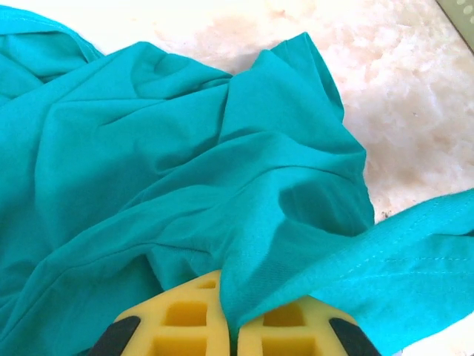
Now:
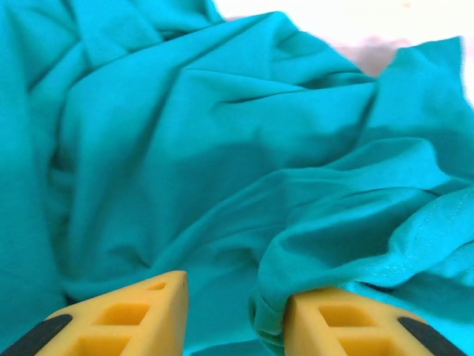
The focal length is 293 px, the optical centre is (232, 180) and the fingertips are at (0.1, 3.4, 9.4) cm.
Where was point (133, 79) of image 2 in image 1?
[13, 121]
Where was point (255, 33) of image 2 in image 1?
[118, 63]
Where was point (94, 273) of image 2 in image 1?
out of view
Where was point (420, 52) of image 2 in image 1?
[272, 52]
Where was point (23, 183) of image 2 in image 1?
out of view
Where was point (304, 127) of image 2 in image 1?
[168, 132]
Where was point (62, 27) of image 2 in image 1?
out of view
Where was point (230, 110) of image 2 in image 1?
[104, 130]
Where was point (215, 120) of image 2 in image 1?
[94, 141]
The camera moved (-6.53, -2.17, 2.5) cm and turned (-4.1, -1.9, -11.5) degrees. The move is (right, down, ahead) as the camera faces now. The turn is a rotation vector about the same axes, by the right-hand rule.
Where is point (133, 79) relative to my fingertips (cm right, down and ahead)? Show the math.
In image 1: (13, 121)
Lens distortion: small
Corrected for the turn = (13, 121) rotated by (4.1, 1.9, 11.5) degrees = (41, 59)
Disparity in x = 41 − 133 = -92 px
Pixels from centre = 41 − 232 = -191 px
Depth = (focal length × move right − pixels from centre × move ahead) ÷ disparity = (293 × (-6.53) − (-191) × 2.5) ÷ (-92) = (-1913.29 − (-477.5)) ÷ (-92) = -1435.79 ÷ (-92) = 15.6 cm
Right of the camera = (x − centre x) × depth ÷ focal length = (133 − 232) × 15.6 ÷ 293 = -5.3 cm
Down from the camera = (y − centre y) × depth ÷ focal length = (79 − 180) × 15.6 ÷ 293 = -5.4 cm
From the fingertips = (right, down, depth) − fingertips = (-5.3, -5.4, 15.6) − (0.1, 3.4, 9.4) = (-5.4, -8.8, 6.2) cm
Between the fingers? no
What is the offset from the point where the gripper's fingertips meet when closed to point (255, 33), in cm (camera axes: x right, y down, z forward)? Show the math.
In image 1: (118, 63)
Lens distortion: small
Corrected for the turn = (118, 63) rotated by (4.1, 1.9, 11.5) degrees = (153, 19)
Disparity in x = 153 − 255 = -102 px
Pixels from centre = 153 − 232 = -79 px
Depth = (focal length × move right − pixels from centre × move ahead) ÷ disparity = (293 × (-6.53) − (-79) × 2.5) ÷ (-102) = (-1913.29 − (-197.5)) ÷ (-102) = -1715.79 ÷ (-102) = 16.8 cm
Right of the camera = (x − centre x) × depth ÷ focal length = (255 − 232) × 16.8 ÷ 293 = 1.3 cm
Down from the camera = (y − centre y) × depth ÷ focal length = (33 − 180) × 16.8 ÷ 293 = -8.4 cm
From the fingertips = (right, down, depth) − fingertips = (1.3, -8.4, 16.8) − (0.1, 3.4, 9.4) = (1.2, -11.8, 7.4) cm
Between the fingers? no
